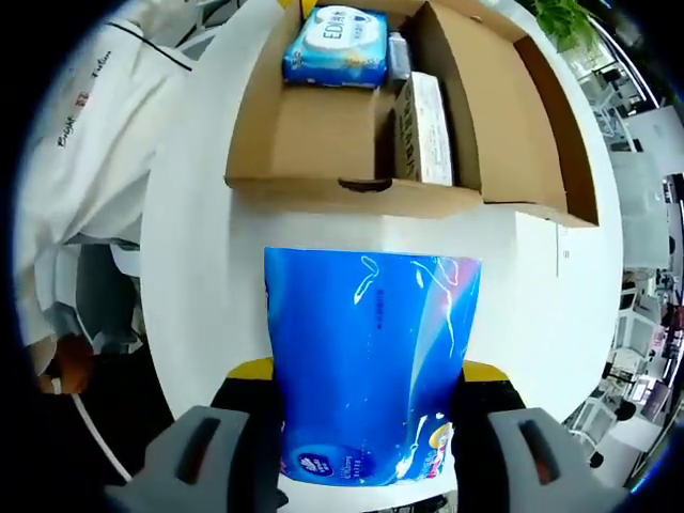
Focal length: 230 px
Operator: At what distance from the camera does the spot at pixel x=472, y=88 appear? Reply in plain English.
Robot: The spot at pixel x=472, y=88 has a depth from the camera of 125 mm.
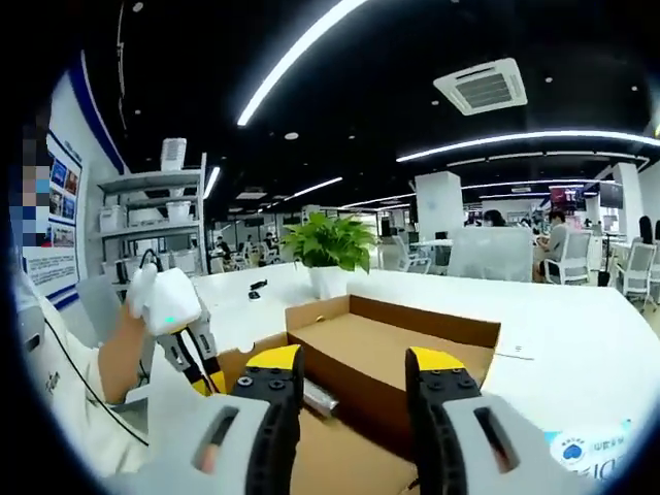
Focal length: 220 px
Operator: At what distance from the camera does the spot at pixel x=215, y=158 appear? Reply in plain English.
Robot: The spot at pixel x=215, y=158 has a depth from the camera of 3214 mm.
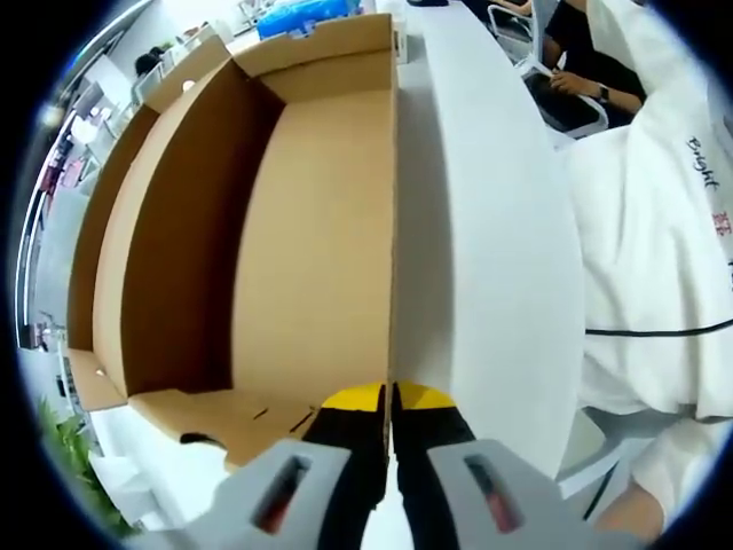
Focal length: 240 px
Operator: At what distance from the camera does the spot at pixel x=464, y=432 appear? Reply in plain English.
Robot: The spot at pixel x=464, y=432 has a depth from the camera of 61 mm.
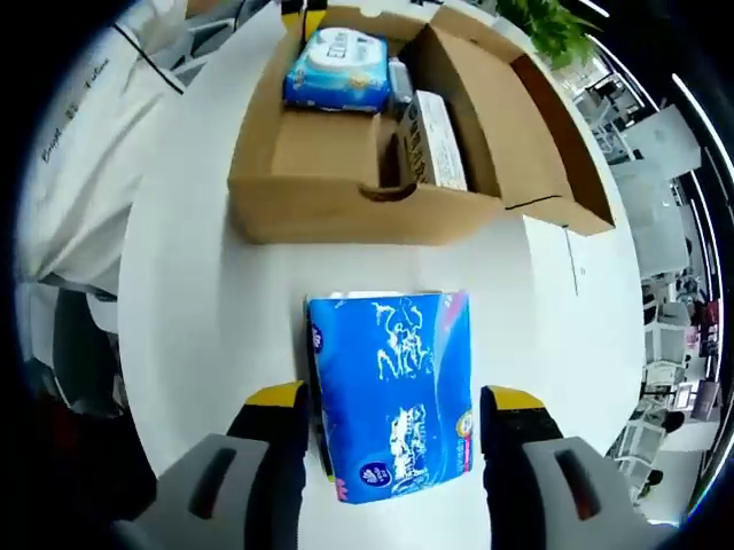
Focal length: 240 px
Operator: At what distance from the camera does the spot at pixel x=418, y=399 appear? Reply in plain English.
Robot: The spot at pixel x=418, y=399 has a depth from the camera of 122 mm.
